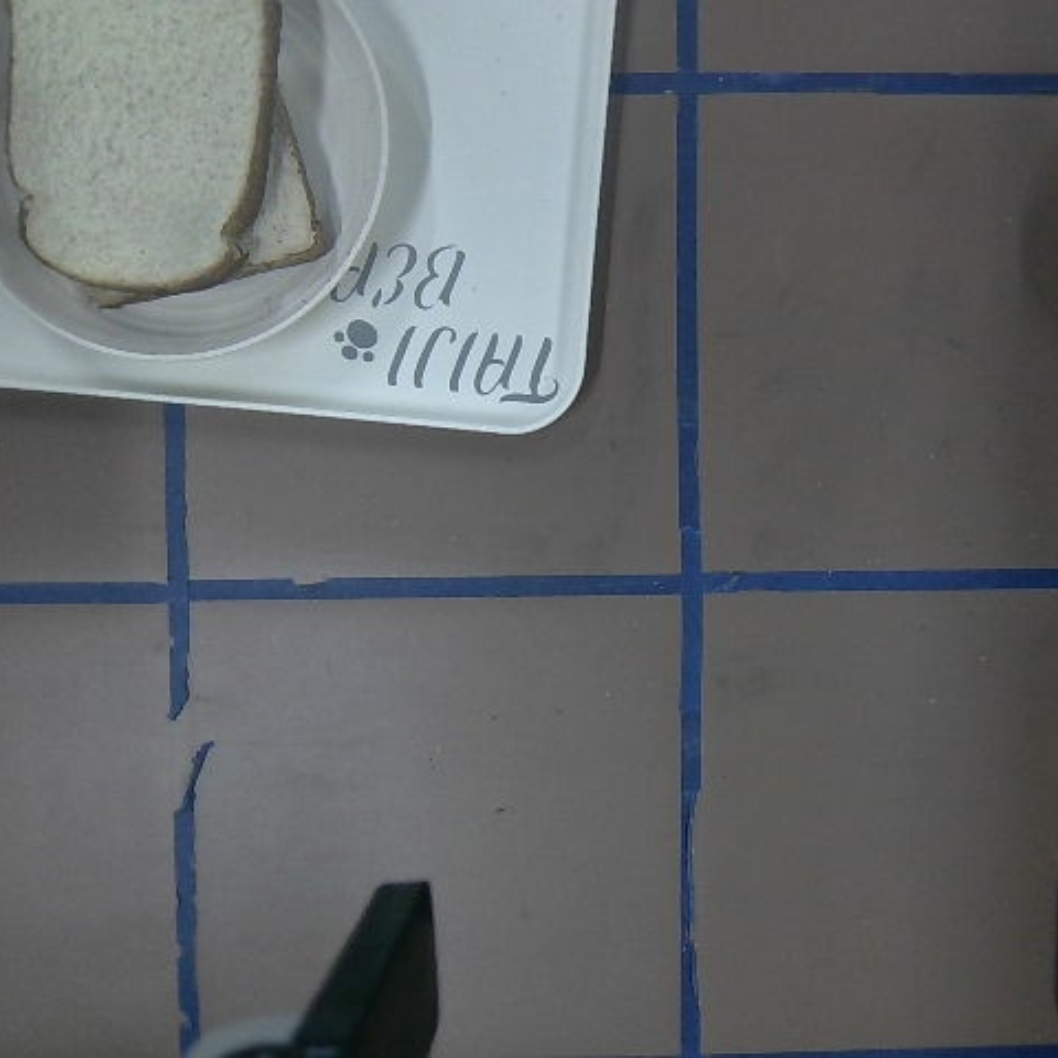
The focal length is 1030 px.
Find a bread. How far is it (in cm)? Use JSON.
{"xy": [142, 98], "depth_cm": 43.0}
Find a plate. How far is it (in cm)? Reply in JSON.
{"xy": [329, 76], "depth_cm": 47.7}
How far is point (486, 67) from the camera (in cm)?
47.8
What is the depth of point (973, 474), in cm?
49.3
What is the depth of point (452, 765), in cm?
49.1
